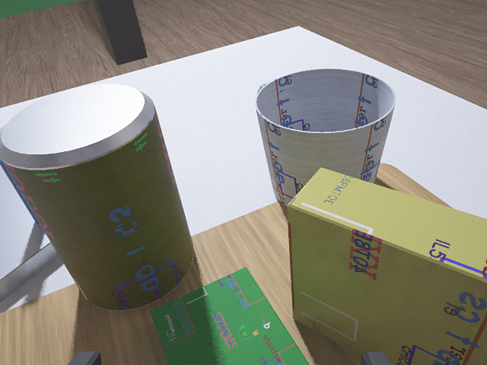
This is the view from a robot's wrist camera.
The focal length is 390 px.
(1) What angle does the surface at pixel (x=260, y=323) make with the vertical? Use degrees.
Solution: 90
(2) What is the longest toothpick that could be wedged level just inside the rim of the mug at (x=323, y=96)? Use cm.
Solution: 8.6
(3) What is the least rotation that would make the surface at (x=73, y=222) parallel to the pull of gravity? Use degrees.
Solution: 0
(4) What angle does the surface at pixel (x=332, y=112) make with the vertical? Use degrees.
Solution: 6
